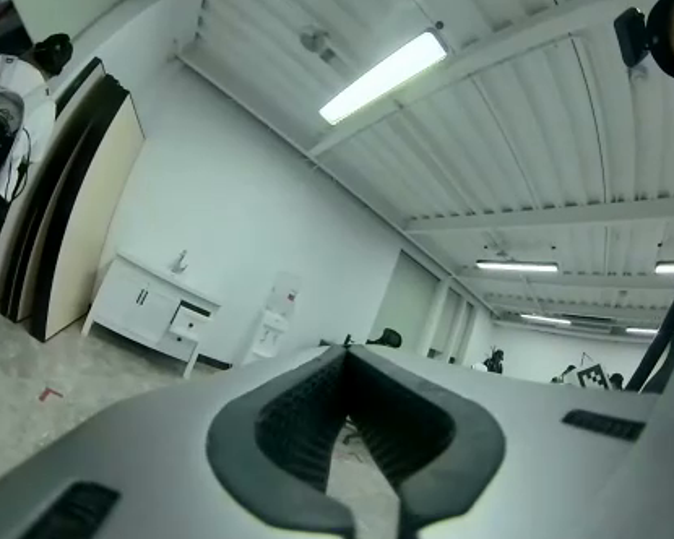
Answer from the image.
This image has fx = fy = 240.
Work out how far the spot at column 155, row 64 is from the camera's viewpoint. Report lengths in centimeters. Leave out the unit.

167

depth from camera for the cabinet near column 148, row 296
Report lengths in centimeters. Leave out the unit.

183

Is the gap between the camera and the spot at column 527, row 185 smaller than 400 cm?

Yes

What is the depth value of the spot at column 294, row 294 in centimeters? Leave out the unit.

270

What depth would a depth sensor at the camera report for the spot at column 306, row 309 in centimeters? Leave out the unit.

325

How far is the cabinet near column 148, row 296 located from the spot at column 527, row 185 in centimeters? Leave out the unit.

372

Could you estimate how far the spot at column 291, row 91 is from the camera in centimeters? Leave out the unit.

219

